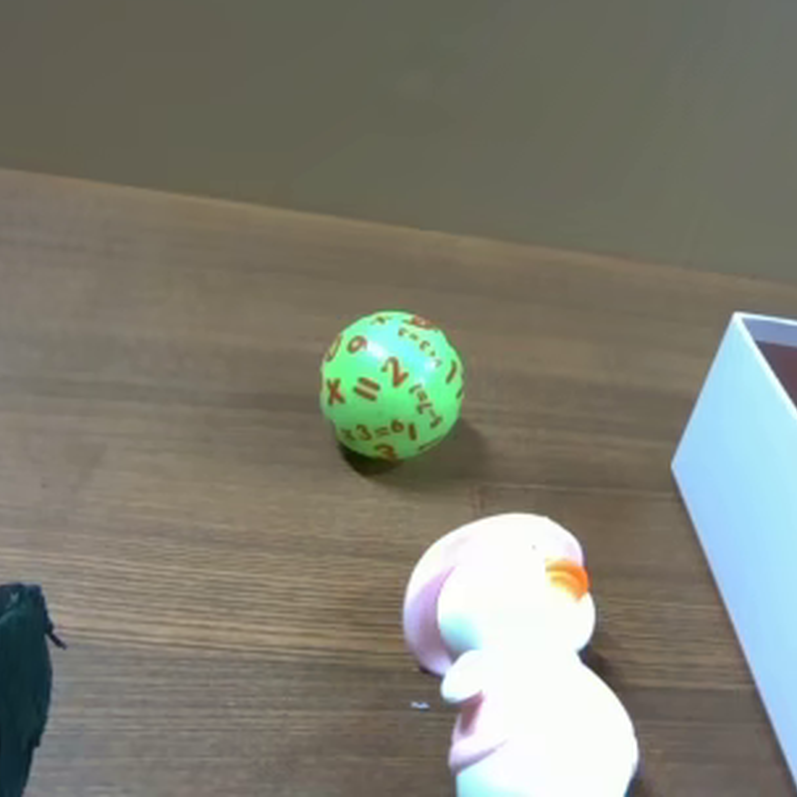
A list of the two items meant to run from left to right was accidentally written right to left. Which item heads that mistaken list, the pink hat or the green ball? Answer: the pink hat
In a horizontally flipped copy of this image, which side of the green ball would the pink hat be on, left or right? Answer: left
